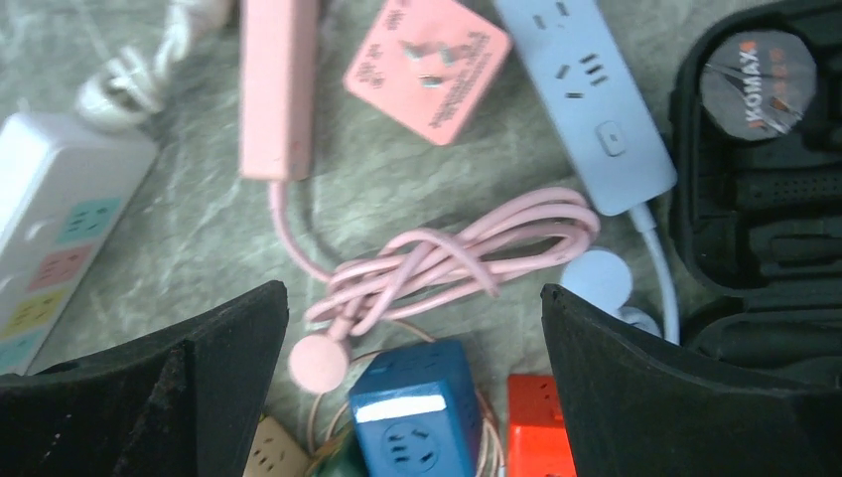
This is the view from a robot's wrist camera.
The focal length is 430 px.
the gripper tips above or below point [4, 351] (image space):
Above
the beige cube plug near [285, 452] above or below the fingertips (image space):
Below
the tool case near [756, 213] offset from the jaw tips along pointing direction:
77 millimeters
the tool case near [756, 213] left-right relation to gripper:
Right
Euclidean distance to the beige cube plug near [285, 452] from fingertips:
223 millimeters
